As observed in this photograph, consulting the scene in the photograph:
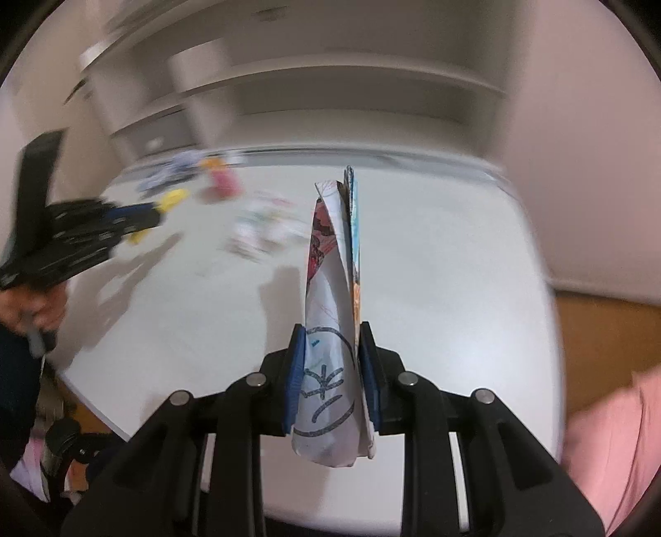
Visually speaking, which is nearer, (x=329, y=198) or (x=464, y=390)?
(x=329, y=198)

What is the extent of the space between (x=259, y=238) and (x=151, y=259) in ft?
0.514

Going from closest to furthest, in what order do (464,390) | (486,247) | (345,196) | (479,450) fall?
(479,450) → (345,196) → (464,390) → (486,247)

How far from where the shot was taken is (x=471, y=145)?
1.124ft

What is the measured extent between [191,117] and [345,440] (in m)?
0.490

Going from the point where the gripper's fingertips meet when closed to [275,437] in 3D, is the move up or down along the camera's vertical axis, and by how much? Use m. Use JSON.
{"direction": "down", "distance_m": 0.092}

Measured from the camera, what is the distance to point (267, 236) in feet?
0.889

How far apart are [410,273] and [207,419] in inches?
8.26

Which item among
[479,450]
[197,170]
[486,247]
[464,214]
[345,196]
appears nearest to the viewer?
[479,450]

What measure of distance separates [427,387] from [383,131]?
0.423 metres

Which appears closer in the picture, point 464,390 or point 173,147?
point 464,390

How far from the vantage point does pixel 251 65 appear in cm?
35.6

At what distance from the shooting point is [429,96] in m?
0.370

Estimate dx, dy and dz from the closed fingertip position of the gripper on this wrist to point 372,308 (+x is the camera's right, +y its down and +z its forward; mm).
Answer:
(34, -4, 88)

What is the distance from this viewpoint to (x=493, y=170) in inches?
12.54

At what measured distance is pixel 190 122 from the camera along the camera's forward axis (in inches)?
13.73

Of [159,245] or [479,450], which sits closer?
[479,450]

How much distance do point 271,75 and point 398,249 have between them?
31.3cm

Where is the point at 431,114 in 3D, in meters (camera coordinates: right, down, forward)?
(0.195, -0.309, 0.401)

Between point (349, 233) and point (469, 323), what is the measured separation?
0.499ft

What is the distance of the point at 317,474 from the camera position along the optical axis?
14.5 cm

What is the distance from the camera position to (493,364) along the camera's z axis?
0.176 meters

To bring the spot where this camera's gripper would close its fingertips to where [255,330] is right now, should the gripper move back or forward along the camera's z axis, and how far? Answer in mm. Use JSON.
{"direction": "forward", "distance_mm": 83}

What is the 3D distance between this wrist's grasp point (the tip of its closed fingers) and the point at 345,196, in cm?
7.8

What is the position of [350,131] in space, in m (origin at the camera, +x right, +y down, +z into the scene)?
(0.031, -0.242, 0.391)

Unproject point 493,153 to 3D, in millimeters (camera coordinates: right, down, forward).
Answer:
(251, -185, 306)

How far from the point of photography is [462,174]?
31.2 centimetres
